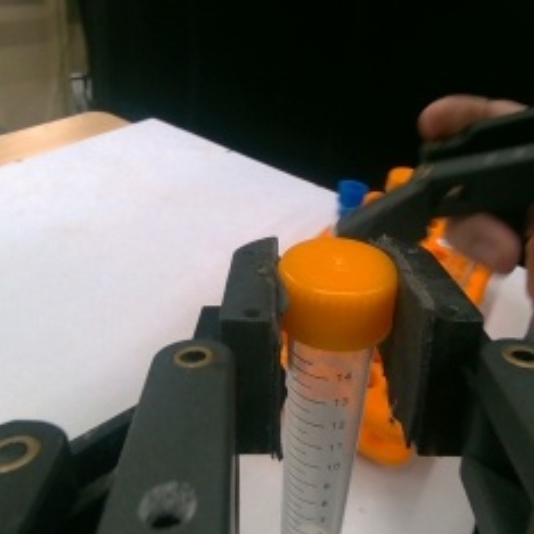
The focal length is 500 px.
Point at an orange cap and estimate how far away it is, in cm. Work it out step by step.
Pixel: (338, 293)
Opposite edges: (286, 294), (395, 294)
Size in the image = 395 - 286 = 109 px
True size: about 1.7 cm
Distance = focal length * true size / size in the image = 500 * 1.7 / 109 = 7.8 cm
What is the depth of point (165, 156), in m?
0.56
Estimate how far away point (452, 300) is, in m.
0.07
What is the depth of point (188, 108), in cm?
145.1
